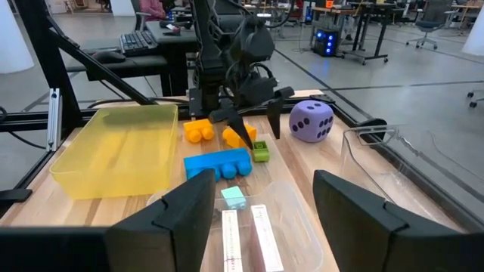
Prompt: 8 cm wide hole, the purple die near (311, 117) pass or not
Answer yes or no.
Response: No

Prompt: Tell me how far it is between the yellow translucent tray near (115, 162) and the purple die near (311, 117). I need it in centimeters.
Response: 44.1 cm

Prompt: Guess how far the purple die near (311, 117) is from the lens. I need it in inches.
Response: 22.4 in

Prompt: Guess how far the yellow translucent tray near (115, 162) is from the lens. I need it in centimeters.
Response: 51.2 cm

